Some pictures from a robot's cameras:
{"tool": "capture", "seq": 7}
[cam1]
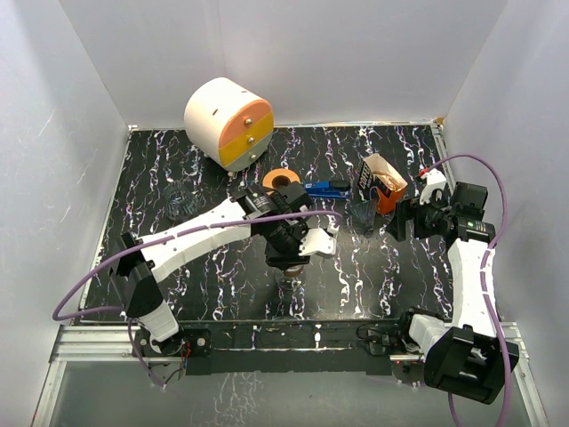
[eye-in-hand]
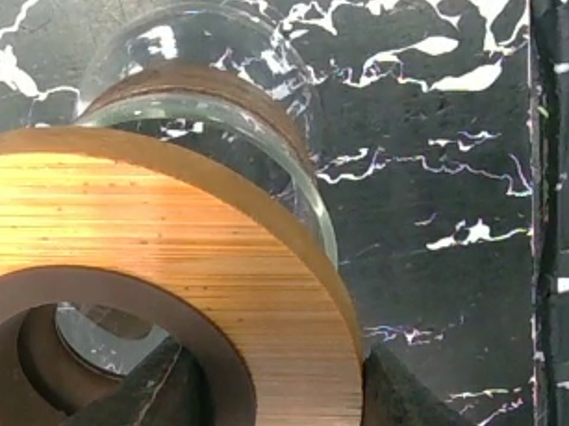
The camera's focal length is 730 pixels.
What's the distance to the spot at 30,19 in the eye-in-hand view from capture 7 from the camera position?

0.262 meters.

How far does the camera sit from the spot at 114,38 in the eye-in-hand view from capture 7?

0.265 meters.

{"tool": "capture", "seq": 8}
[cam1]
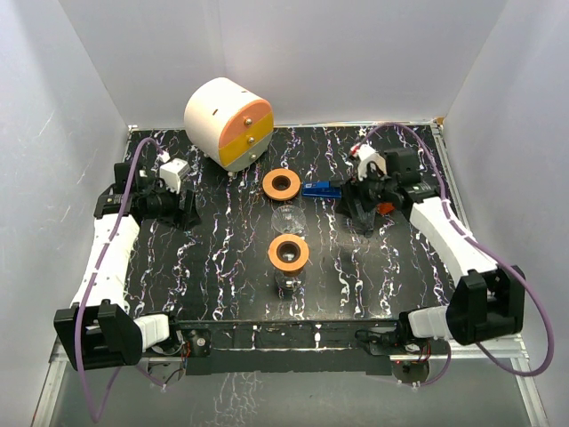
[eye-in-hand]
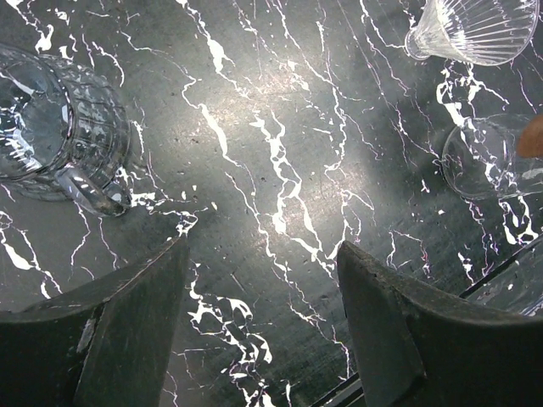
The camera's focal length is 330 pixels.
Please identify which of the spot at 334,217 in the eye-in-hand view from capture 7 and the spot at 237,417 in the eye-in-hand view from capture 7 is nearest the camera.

The spot at 237,417 in the eye-in-hand view from capture 7.

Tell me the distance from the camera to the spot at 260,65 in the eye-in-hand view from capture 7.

0.271 meters.

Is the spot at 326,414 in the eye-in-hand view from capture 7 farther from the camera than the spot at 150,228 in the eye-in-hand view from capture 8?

No.

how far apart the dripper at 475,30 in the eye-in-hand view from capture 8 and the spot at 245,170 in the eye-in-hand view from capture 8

0.277 meters.

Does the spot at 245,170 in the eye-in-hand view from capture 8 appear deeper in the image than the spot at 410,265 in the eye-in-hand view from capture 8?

No.

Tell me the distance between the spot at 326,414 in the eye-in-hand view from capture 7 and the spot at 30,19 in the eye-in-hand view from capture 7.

0.193 meters.

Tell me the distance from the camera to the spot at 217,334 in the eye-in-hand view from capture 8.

0.316 meters.

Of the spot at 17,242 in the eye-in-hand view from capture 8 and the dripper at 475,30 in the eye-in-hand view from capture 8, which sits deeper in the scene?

The dripper at 475,30 in the eye-in-hand view from capture 8.

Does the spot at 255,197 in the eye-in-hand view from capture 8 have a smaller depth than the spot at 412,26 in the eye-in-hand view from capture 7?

No.

